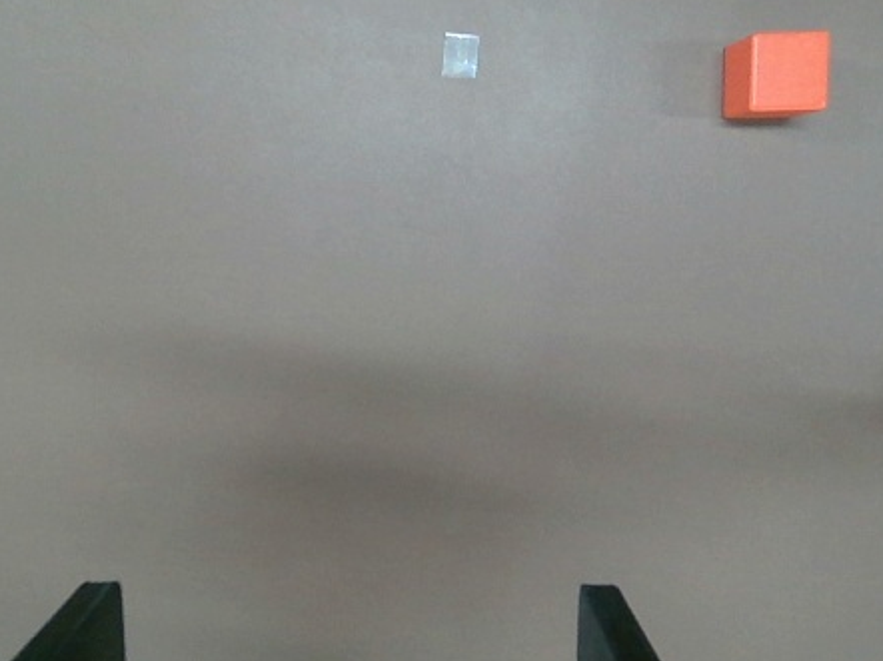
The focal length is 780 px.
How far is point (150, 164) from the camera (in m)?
0.560
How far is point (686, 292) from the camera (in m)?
0.562
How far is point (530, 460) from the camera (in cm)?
58.3
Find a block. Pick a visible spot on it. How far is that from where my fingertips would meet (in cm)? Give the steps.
Where the fingertips would meet: at (353, 602), depth ≈ 16.4 cm
Block: at (776, 70), depth ≈ 49.3 cm
Ahead = object depth − fingertip depth = 49.3 − 16.4 = 32.9 cm
Right of the fingertips ≈ 25.0 cm
Down from the fingertips ≈ -21.6 cm
Distance = √(ahead² + right² + down²) = √(32.9² + 25.0² + (-21.6)²) = 46.6 cm
